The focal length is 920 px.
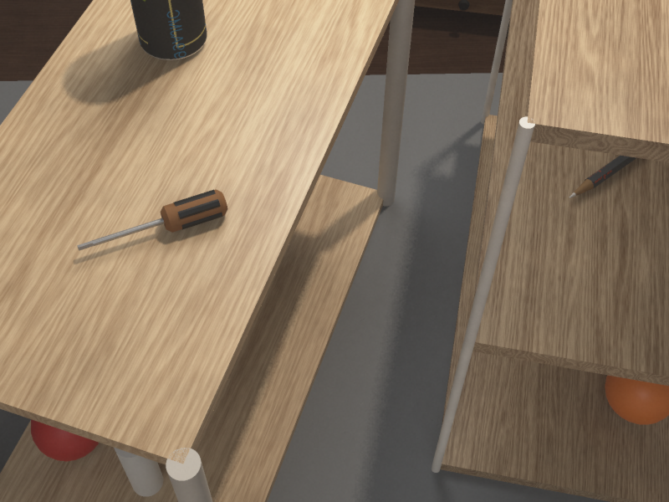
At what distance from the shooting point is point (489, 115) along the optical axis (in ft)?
3.524

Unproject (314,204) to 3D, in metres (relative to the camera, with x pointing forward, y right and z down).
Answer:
(0.999, -0.022, -0.050)

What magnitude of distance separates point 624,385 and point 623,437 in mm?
58

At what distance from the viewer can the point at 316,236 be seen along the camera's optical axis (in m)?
0.974

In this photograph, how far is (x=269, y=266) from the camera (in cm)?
60.3

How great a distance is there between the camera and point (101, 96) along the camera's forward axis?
68.9 cm

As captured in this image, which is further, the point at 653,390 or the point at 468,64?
the point at 468,64

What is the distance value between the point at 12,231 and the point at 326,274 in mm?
391

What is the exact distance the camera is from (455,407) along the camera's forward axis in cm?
72.7

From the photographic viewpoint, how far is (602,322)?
0.656 meters

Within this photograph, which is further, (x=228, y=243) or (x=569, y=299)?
(x=569, y=299)

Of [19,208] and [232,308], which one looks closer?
[232,308]

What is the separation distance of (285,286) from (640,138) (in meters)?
0.529

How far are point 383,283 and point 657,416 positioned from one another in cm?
29.6

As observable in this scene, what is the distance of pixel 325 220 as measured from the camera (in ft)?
3.236

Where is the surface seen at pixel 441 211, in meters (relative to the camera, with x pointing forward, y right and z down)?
(1.010, 0.117, -0.044)

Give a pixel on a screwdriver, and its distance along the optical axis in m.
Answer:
(177, 216), 0.604 m

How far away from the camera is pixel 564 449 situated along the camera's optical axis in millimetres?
838
